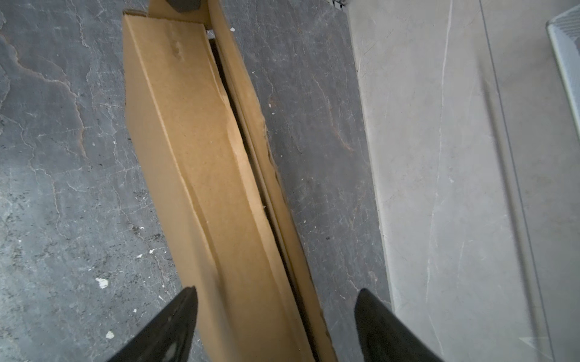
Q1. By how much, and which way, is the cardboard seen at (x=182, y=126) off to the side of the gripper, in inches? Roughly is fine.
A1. 2in left

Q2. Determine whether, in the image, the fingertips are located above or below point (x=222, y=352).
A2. above

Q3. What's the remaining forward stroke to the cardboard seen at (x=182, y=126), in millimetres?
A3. approximately 61mm

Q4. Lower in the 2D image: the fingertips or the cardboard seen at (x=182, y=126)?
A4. the fingertips

